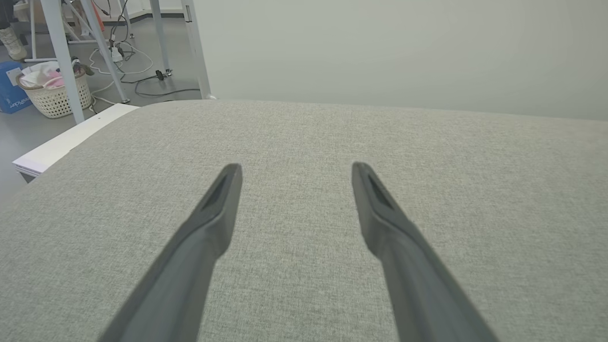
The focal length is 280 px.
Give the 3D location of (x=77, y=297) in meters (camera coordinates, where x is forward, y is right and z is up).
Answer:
(0.178, -0.154, -0.087)

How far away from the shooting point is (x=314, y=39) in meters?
0.56

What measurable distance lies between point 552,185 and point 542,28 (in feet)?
1.31

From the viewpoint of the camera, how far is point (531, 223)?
22.7cm

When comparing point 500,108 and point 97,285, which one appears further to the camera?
point 500,108

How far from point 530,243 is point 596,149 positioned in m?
0.21

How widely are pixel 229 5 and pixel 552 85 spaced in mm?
664

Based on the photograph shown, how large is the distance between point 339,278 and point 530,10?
57.9 cm

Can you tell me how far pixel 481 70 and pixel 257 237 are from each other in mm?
569

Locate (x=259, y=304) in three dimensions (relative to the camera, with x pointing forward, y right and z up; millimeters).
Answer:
(179, -28, -85)

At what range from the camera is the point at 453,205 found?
24.1cm

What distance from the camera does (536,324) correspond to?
0.567ft

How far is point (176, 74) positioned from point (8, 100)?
74.9 centimetres

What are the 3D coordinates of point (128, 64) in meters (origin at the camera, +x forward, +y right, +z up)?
(1.590, -1.087, 0.661)

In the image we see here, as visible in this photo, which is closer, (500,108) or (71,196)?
(71,196)

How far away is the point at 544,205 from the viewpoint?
24.3 cm

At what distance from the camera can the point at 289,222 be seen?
0.742 feet

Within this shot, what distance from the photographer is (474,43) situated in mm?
520

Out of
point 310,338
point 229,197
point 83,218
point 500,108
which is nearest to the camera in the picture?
point 229,197

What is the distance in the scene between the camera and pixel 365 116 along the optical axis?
37.3cm

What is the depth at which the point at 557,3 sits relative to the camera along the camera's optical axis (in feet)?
1.50

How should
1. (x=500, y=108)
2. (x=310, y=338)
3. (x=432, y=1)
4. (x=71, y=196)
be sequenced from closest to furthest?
(x=310, y=338) → (x=71, y=196) → (x=432, y=1) → (x=500, y=108)

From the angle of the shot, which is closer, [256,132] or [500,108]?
[256,132]
